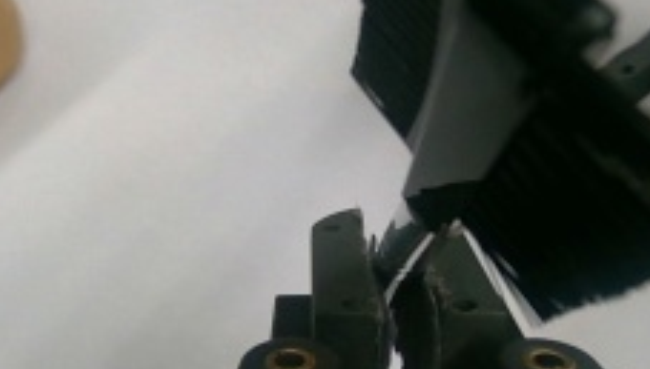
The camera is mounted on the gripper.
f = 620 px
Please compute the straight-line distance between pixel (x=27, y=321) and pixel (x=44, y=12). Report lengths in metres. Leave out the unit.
0.148
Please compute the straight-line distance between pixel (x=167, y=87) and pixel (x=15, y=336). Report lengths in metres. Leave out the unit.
0.119
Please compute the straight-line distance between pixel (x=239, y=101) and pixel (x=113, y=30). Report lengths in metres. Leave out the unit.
0.068
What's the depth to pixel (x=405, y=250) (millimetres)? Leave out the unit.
88
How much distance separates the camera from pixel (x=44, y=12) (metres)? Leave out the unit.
0.280
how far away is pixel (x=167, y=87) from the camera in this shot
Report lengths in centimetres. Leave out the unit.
26.7
